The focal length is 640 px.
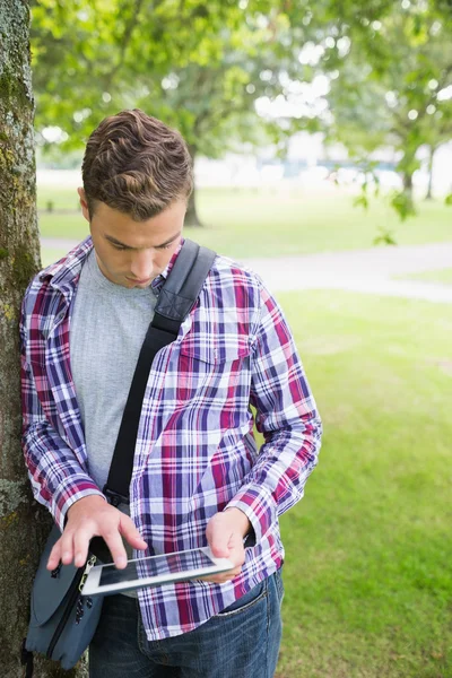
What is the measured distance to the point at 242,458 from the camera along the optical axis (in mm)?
1593

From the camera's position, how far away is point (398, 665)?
3082 mm

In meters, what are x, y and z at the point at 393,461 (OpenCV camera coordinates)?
(1.38, 1.01, 5.23)

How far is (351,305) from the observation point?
10836 mm

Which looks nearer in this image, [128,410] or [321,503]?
[128,410]

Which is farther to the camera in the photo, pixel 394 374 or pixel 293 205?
pixel 293 205

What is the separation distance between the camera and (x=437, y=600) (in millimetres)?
3547

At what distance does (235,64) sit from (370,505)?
18.5 metres

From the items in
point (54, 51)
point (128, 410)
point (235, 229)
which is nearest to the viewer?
point (128, 410)

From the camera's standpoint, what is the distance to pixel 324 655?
126 inches

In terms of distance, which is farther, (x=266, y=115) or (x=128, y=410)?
(x=266, y=115)

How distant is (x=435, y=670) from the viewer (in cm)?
305

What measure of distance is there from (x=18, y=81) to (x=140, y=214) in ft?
2.18

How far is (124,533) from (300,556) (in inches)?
114

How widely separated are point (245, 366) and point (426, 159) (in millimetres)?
4226

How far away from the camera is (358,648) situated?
3.21 meters

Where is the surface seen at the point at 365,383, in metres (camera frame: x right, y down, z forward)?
(1.56, 0.50, 7.10)

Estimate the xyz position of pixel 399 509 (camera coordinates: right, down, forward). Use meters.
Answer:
(1.23, 1.21, 4.52)

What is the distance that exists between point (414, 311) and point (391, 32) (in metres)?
4.17

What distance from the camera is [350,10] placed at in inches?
231

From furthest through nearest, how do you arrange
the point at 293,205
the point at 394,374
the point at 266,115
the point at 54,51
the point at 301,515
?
the point at 293,205 → the point at 266,115 → the point at 54,51 → the point at 394,374 → the point at 301,515

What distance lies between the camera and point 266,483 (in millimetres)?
1491

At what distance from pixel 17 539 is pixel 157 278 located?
900 mm
